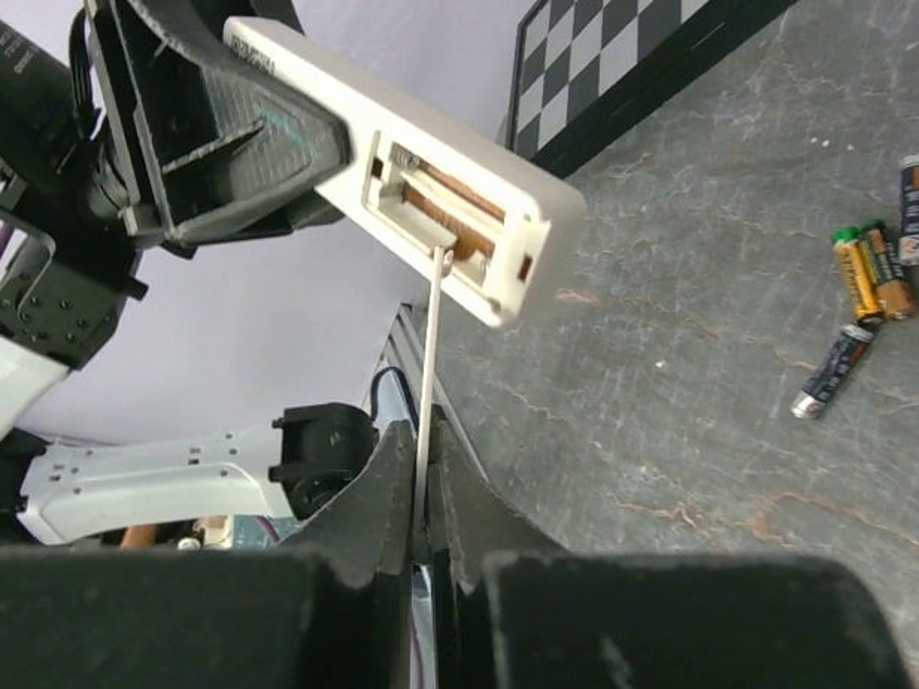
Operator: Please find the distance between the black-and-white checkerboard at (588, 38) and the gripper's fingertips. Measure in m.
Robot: 0.387 metres
